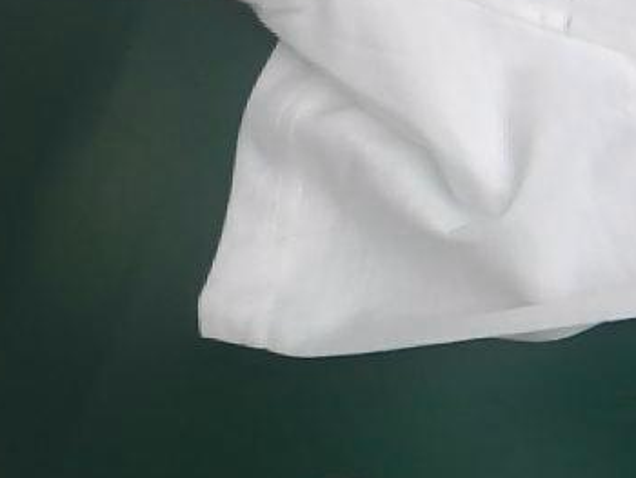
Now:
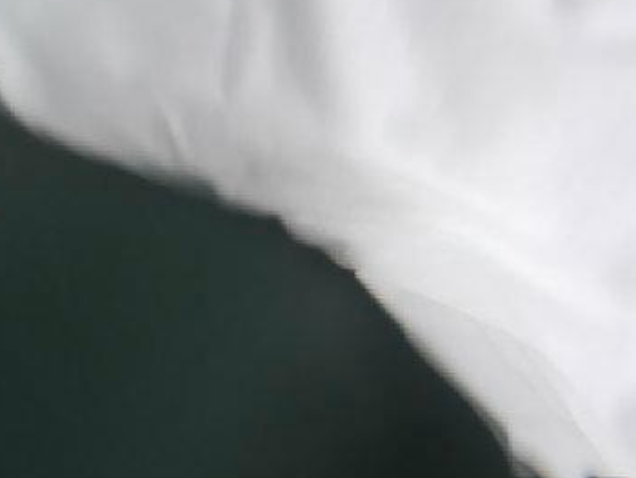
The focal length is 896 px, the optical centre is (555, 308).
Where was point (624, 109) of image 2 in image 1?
out of view
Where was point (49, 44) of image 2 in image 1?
out of view
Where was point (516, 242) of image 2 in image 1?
out of view
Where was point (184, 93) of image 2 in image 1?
out of view
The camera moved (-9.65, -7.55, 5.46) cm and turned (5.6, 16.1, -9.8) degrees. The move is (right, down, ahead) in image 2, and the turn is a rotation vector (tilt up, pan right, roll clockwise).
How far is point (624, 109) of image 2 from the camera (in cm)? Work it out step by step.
Same point in image 1: out of view, so can't triangulate
Depth ≈ 19.7 cm
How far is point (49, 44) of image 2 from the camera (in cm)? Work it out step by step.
Same point in image 1: out of view, so can't triangulate
Depth ≈ 16.2 cm
